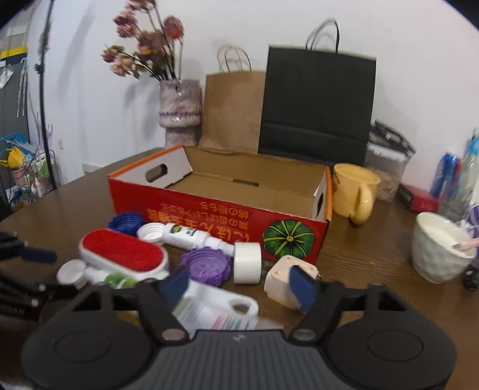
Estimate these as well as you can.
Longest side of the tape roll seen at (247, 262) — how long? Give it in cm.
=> 4.3 centimetres
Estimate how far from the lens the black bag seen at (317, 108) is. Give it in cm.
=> 42.9 centimetres
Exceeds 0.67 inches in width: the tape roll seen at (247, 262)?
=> yes
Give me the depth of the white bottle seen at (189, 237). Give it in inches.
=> 10.4 inches
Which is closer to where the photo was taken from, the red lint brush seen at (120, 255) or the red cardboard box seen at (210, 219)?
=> the red lint brush
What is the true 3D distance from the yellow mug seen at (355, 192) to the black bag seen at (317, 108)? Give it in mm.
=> 213 millimetres
